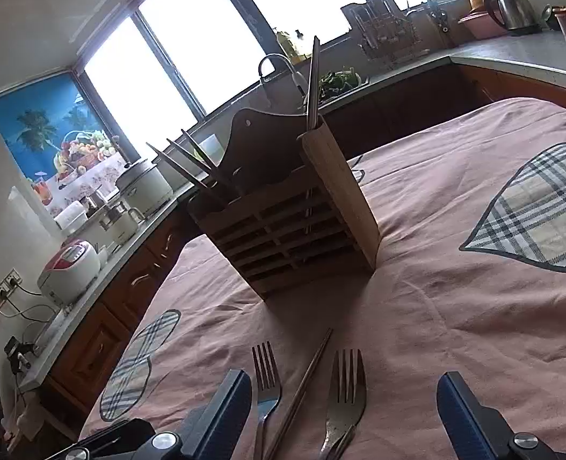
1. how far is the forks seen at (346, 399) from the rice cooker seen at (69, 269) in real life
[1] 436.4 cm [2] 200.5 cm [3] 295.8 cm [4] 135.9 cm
[4] 135.9 cm
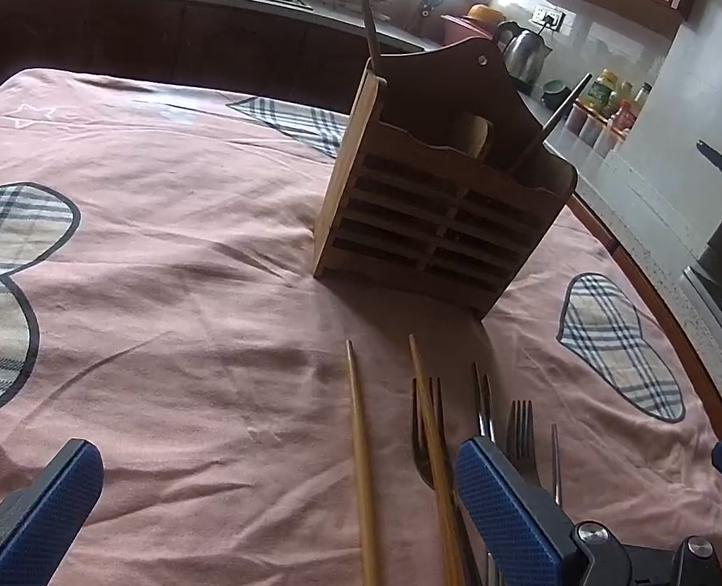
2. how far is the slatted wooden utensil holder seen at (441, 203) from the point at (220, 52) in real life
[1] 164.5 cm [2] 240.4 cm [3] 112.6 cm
[3] 112.6 cm
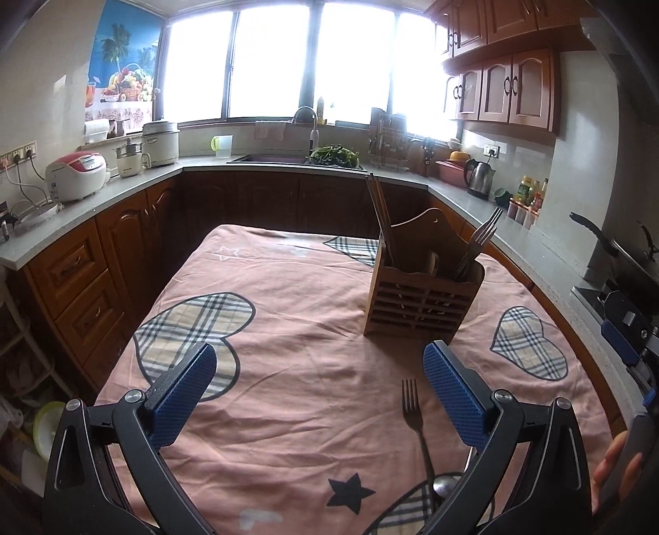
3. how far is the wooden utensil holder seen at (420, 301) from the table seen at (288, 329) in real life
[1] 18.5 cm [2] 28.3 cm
[1] 18.5 cm
